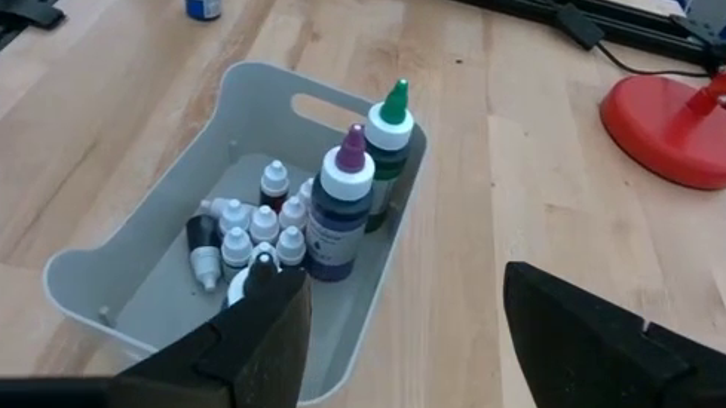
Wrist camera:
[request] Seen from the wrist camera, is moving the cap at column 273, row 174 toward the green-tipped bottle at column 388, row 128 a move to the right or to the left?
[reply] right
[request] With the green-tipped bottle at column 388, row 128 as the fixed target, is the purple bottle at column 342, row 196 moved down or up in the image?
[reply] up
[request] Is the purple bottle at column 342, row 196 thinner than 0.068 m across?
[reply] yes
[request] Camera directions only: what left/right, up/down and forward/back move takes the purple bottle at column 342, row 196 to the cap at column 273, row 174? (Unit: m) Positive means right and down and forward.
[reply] [-0.046, -0.015, 0.052]
